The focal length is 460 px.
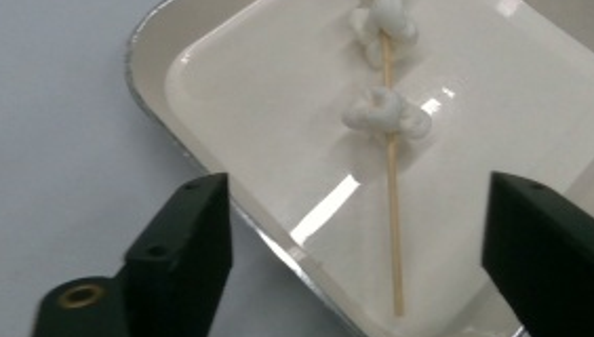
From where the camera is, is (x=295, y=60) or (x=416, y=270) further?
(x=295, y=60)

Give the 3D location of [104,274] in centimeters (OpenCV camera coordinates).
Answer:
(-5.8, 3.2, 13.8)

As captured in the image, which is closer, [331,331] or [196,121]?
[331,331]

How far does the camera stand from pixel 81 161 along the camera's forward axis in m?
0.154

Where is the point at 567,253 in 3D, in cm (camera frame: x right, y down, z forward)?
(4.3, 1.4, 7.0)

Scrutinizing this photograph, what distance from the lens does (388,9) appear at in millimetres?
160

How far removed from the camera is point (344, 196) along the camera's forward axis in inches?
5.81

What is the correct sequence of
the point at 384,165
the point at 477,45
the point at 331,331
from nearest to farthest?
the point at 331,331 < the point at 384,165 < the point at 477,45

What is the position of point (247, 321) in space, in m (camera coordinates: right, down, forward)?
(-0.014, 0.045, 0.133)

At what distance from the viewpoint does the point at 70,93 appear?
0.164 m

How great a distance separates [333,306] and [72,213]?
88 millimetres

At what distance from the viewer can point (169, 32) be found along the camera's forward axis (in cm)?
16.1

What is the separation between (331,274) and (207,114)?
0.069 metres

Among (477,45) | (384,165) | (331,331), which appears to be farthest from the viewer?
(477,45)

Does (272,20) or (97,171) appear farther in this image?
(272,20)

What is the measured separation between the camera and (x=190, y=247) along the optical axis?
7.3 cm

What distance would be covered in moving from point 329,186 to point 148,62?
74 mm

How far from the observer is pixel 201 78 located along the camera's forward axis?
6.51 inches

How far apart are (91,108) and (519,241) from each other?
0.465 feet

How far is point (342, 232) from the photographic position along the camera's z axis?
5.62 inches

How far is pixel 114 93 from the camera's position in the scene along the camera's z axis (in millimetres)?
164

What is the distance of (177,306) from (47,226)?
97 mm

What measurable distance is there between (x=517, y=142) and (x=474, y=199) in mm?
28
